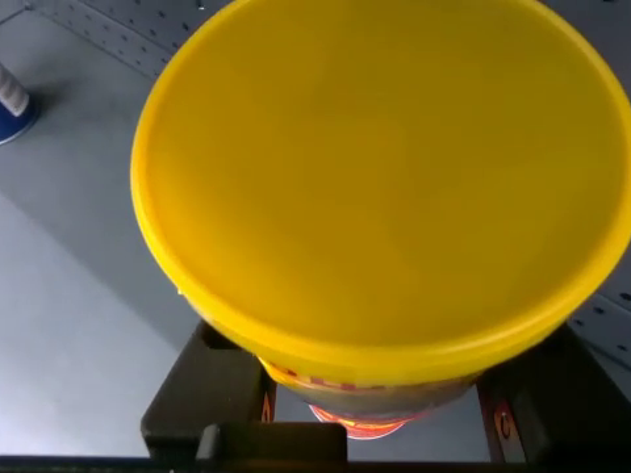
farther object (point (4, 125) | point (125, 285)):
point (4, 125)
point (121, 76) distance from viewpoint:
41 centimetres
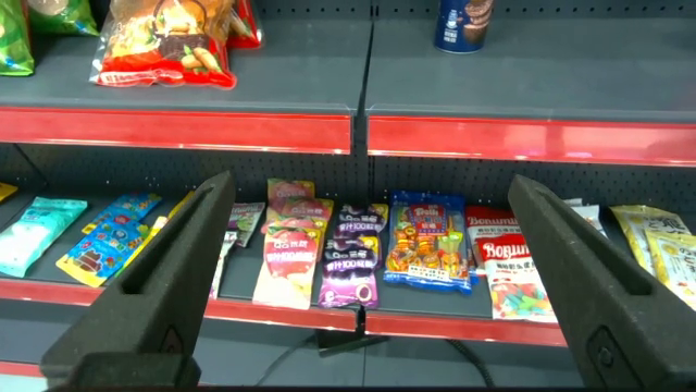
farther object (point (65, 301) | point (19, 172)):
point (19, 172)
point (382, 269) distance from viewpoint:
70 centimetres
